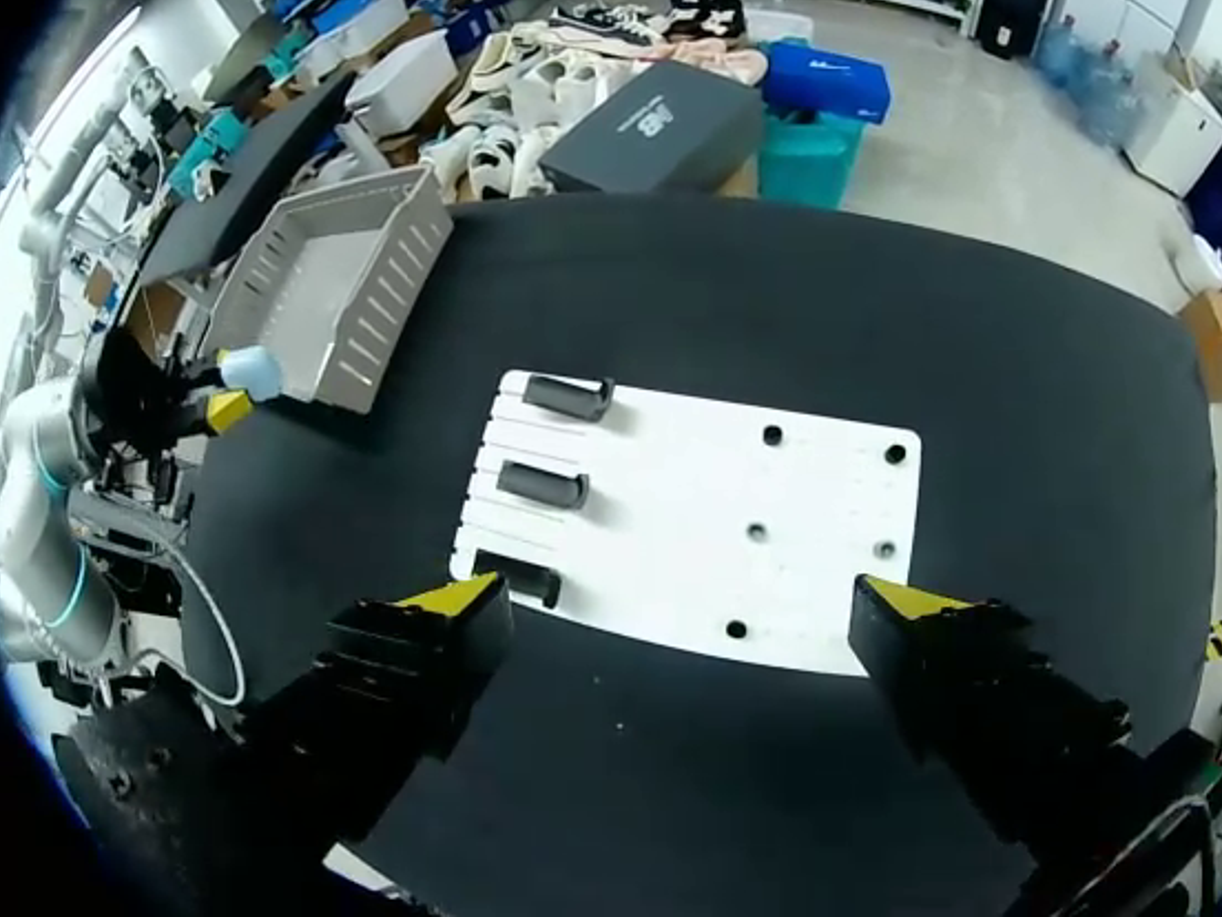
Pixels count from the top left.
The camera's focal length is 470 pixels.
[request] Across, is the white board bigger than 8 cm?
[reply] yes
